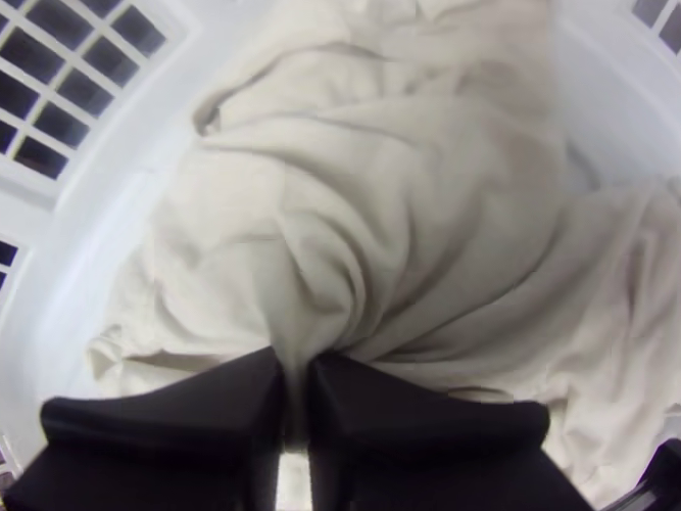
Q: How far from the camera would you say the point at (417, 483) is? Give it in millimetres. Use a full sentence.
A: Measured from the camera, the point at (417, 483) is 37mm away.
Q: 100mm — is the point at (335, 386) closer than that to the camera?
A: Yep.
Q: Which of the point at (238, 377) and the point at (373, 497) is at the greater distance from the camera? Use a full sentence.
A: Between the point at (238, 377) and the point at (373, 497), the greater distance from the camera belongs to the point at (238, 377).
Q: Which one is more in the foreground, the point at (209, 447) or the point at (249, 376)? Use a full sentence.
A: Weighing the point at (209, 447) against the point at (249, 376) for camera distance, the nearer is the point at (209, 447).
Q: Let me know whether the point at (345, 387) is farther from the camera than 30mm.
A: Yep.
